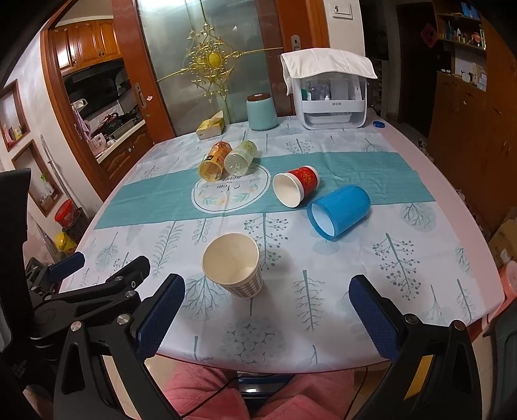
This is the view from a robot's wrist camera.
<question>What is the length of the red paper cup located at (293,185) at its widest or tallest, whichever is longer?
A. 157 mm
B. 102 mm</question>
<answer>B</answer>
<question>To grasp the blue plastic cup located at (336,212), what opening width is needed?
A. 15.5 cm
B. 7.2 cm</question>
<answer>B</answer>
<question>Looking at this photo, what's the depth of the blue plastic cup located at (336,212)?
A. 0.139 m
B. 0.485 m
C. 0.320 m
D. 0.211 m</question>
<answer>C</answer>
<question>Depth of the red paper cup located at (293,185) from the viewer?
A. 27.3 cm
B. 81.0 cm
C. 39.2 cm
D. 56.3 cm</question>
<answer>C</answer>
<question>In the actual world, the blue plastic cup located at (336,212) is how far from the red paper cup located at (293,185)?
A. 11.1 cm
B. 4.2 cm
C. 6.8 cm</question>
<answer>A</answer>
